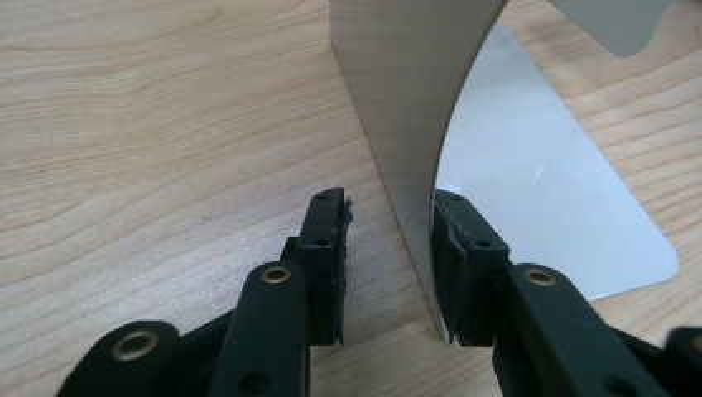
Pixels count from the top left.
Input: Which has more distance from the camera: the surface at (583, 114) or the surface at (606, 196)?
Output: the surface at (583, 114)
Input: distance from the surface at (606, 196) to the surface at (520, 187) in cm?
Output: 3.2 centimeters
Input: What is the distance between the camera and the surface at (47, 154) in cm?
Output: 12.7 centimeters
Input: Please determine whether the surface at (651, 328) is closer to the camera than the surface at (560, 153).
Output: yes
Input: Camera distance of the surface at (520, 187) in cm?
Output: 12.9 centimeters
